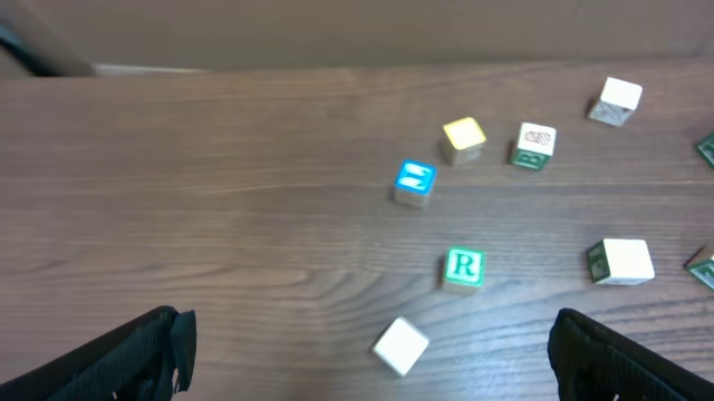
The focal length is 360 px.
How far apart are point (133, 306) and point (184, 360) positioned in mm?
297

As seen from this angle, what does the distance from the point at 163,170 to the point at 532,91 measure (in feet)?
1.366

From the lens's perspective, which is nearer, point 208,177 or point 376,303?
point 376,303

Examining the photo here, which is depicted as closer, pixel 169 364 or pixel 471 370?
pixel 169 364

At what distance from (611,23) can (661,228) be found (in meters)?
0.216

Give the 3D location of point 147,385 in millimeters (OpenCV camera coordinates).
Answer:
(-49, 43, 83)

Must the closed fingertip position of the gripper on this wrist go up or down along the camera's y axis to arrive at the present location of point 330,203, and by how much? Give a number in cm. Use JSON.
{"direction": "up", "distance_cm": 3.2}

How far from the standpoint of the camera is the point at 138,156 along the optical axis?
1.357 ft

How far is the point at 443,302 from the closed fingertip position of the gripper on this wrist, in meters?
0.231

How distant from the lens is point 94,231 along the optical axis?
37.7 centimetres

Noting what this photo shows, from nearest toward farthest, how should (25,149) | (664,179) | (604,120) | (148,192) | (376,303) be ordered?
(376,303) < (664,179) < (604,120) < (148,192) < (25,149)

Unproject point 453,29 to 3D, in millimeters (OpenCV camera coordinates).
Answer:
(105, -190, 398)

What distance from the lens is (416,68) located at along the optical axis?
42.7 cm

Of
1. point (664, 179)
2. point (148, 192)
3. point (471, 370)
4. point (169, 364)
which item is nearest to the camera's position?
point (169, 364)

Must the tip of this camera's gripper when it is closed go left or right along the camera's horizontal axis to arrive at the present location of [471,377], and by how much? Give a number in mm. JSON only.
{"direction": "right", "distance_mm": 89}

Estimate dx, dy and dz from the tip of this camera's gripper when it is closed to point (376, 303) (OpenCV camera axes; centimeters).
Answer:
(1.7, 5.5, 21.8)

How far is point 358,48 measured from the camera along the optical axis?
1.427 ft

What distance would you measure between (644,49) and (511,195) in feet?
0.785

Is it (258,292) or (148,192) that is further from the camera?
(148,192)

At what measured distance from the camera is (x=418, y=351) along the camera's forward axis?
266 millimetres

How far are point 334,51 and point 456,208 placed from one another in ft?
0.814

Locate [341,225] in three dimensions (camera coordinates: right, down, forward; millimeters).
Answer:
(-16, 23, 349)

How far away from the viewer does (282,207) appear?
1.197ft

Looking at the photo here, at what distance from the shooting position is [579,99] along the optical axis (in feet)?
1.254

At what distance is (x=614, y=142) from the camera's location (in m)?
0.356

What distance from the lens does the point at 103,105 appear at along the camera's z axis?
0.458 meters

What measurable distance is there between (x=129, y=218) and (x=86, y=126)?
0.162 m
